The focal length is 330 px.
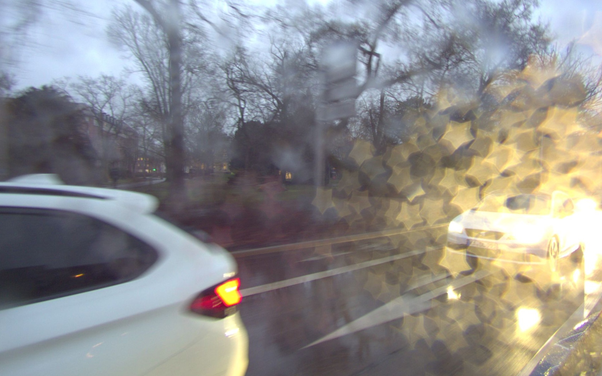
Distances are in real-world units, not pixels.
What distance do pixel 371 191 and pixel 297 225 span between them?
6322 millimetres

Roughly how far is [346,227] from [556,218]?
4.85 m

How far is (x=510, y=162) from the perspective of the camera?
23.5 meters

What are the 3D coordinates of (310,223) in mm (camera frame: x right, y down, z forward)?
(270, 910, 8920)

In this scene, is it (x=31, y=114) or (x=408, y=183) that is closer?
(x=408, y=183)

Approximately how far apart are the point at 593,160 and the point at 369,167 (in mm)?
41956

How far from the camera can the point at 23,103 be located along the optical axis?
112ft

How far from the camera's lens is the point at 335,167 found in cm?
1824

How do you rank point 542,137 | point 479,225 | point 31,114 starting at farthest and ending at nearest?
point 31,114
point 542,137
point 479,225

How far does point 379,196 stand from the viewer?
41.3 feet

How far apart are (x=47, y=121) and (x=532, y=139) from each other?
4292 cm

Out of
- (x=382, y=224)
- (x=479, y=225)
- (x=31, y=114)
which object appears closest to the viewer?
(x=479, y=225)

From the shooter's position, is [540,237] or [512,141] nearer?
[540,237]

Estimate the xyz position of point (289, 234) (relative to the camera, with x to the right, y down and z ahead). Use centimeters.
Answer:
(-29, 114, 847)

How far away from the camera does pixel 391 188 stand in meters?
13.9

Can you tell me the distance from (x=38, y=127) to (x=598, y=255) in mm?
41071

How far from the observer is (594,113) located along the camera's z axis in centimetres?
2884

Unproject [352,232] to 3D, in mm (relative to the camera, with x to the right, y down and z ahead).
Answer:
(1481, 1206, 9362)

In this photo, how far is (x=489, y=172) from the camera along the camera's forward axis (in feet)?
68.3

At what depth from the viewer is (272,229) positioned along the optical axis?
7906 millimetres

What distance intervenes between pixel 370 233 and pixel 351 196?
3.70 m

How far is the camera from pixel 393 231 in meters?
10.1
